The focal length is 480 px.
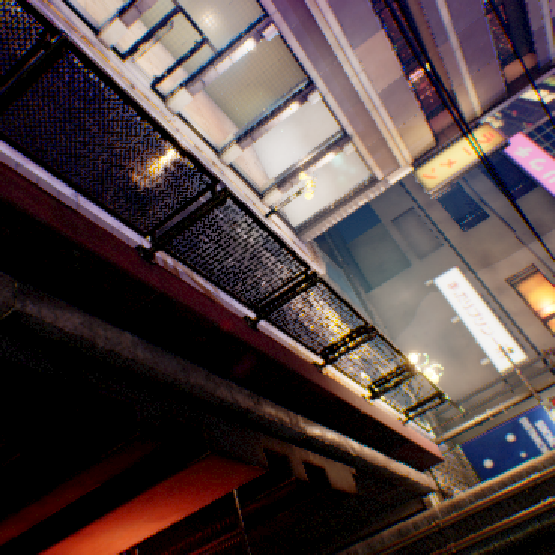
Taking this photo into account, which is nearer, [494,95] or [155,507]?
[155,507]

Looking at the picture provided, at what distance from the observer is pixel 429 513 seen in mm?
13268

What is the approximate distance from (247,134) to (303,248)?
609 centimetres

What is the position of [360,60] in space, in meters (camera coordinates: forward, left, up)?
(15.67, -2.71, 7.24)

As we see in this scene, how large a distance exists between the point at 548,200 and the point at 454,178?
11414mm

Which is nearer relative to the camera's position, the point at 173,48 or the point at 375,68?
the point at 375,68

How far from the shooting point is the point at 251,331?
7.30 meters

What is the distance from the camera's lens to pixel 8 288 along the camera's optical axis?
4588 mm

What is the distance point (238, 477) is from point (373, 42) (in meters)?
13.7

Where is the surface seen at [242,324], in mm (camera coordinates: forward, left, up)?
(7166, 535, -665)

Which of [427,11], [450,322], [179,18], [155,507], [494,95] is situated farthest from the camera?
[450,322]

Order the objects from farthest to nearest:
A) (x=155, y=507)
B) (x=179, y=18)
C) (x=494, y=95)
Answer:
1. (x=179, y=18)
2. (x=494, y=95)
3. (x=155, y=507)

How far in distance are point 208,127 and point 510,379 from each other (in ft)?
60.8

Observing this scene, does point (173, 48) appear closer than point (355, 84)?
No

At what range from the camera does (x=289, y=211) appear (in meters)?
22.3

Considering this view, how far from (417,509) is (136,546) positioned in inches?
386

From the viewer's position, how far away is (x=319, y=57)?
1535cm

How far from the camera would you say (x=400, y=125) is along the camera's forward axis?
18285mm

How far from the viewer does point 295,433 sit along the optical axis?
8899mm

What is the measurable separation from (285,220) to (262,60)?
8.05m

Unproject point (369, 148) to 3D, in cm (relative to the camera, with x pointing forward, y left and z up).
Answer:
(1890, -357, 516)

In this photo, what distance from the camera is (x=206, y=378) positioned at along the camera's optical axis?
699 cm

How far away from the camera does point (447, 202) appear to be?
31011mm
